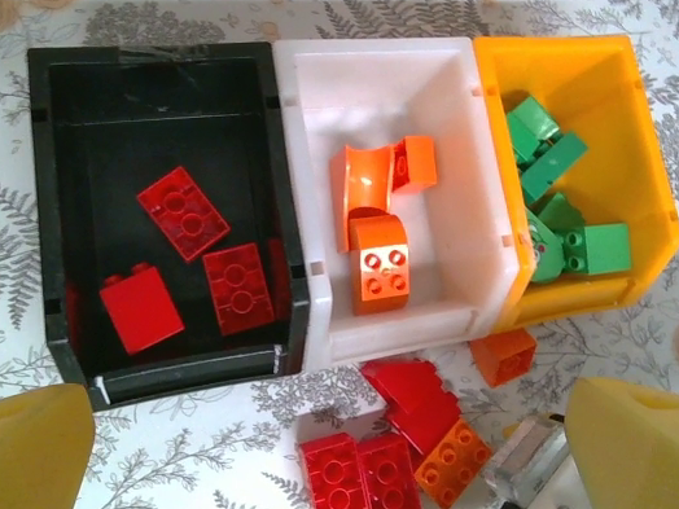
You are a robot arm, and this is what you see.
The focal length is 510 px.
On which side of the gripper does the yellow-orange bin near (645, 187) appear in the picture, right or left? right
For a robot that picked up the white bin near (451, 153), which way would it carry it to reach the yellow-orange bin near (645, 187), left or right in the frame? right
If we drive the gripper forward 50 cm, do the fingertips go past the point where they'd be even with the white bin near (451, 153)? Yes
